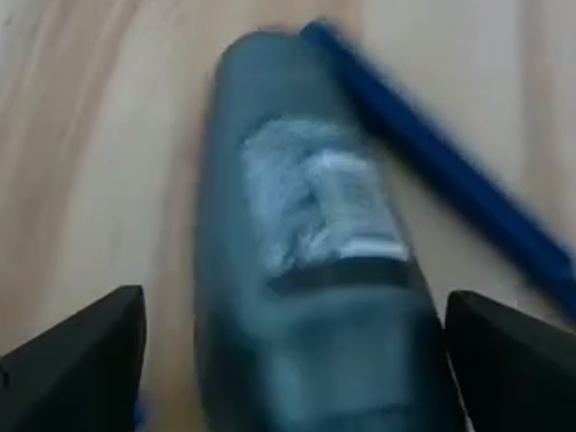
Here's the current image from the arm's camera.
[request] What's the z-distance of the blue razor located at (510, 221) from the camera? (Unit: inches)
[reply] 5.6 inches.
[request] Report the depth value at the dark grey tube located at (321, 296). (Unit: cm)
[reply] 9.8 centimeters.
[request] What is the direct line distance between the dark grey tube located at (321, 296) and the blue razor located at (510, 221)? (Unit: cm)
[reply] 6.6 centimeters.
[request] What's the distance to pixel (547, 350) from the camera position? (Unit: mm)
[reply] 83 millimeters.
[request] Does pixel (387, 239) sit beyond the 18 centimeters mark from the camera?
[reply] No.
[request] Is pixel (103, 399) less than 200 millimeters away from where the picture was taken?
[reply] Yes.
